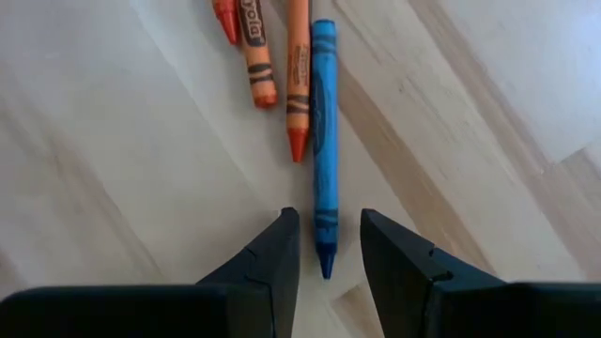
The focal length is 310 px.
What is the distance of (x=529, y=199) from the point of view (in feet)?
0.378

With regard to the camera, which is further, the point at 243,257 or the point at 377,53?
the point at 377,53

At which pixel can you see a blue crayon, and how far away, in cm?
[321,141], 10.6 cm

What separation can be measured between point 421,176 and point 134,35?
4.66 inches

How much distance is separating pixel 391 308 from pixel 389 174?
0.050 m

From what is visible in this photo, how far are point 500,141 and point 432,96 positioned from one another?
31 mm

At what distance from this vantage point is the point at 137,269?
114 mm

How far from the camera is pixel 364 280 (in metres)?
0.115

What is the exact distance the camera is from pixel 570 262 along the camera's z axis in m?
0.116

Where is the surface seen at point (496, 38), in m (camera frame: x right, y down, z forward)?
(0.071, -0.049, 0.113)

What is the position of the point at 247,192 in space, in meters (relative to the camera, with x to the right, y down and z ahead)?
(-0.022, 0.009, 0.113)

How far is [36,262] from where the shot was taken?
4.45 inches

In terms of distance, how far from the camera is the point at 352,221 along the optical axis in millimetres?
114

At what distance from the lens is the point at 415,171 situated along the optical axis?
114 mm

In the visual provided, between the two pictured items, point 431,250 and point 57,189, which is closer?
point 431,250

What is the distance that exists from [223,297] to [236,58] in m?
0.097

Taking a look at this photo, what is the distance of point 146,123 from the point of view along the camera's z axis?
0.368 ft
